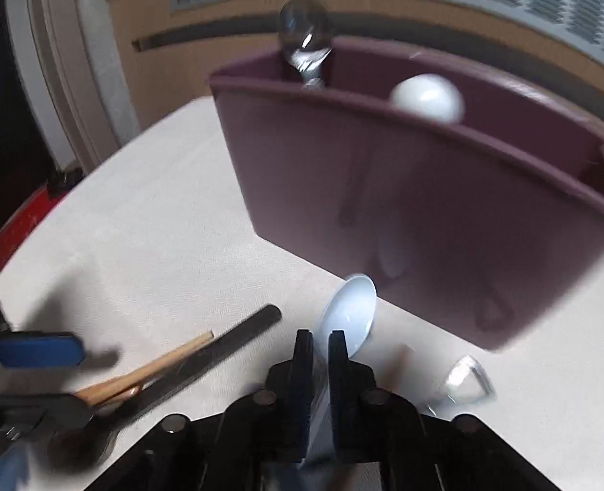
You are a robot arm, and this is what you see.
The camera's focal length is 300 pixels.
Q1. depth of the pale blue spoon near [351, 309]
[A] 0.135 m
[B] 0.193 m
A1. A

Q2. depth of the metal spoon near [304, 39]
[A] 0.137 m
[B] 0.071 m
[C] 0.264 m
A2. A

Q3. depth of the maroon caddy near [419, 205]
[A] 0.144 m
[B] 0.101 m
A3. B

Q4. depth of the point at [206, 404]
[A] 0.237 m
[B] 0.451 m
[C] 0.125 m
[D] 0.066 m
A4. C

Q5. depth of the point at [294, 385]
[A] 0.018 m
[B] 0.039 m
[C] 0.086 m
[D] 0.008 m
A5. C

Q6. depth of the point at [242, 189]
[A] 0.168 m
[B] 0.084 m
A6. A

